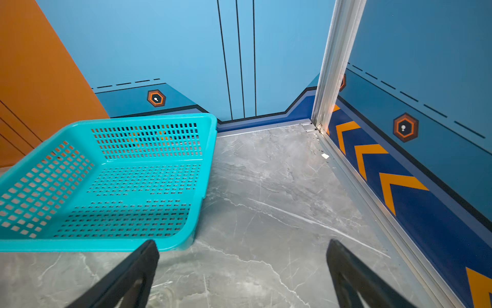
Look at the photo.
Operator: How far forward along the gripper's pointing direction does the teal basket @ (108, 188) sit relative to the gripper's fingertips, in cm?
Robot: Approximately 24.7 centimeters
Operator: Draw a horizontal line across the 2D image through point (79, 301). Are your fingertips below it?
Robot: No
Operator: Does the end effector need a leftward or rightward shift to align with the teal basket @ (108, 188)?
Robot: Left
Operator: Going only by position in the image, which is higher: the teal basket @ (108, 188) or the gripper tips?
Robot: The teal basket @ (108, 188)
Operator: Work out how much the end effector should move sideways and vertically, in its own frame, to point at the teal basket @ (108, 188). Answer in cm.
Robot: Left by 30.2 centimeters / down by 15.8 centimeters
